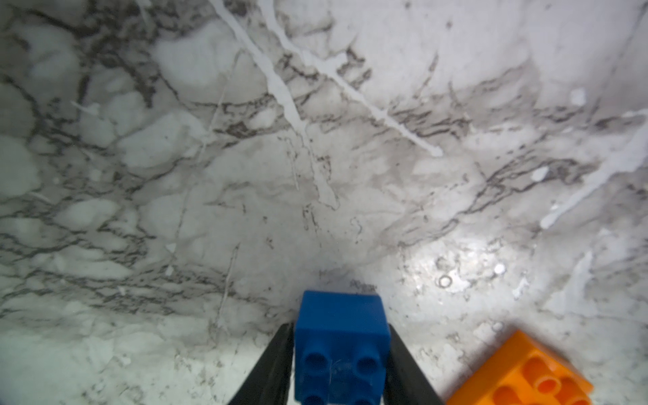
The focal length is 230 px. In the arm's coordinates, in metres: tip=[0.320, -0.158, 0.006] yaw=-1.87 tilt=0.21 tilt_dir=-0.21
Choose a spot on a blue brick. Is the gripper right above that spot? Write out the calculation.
Blue brick: pixel (342, 350)
Where the gripper would land: (331, 334)
Gap right in the image ~ 0.004 m
Gap up in the image ~ 0.014 m, after correcting for the viewing angle (in raw pixels, the point is below the landing spot)
Image right, in the arm's axes = (cos(yaw), sin(yaw)) = (cos(-1.87), sin(-1.87)) = (-0.295, -0.956)
Image up, in the arm's axes = (-sin(yaw), cos(yaw)) = (0.956, -0.295)
Move = gap right * image right + gap up * image up = 0.004 * (-0.295, -0.956) + 0.014 * (0.956, -0.295) = (0.012, -0.008) m
Target = tip + move = (0.320, -0.158) + (0.012, -0.008) = (0.332, -0.166) m
Distance to move = sqrt(0.012**2 + (-0.008)**2) = 0.014 m
Lined up (within 0.02 m)? 0.014 < 0.02, so yes
